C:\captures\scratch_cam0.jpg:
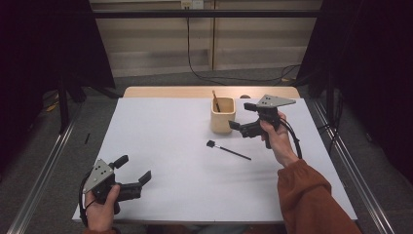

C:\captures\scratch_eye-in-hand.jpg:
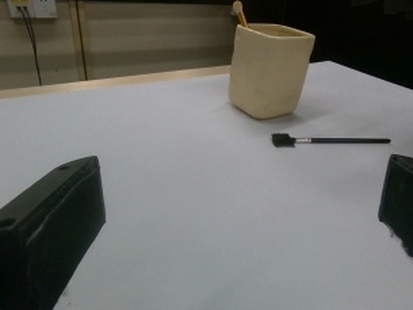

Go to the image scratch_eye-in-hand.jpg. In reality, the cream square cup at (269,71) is 10.0 cm wide.
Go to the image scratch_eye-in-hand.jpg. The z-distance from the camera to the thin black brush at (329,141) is 36.4 cm.
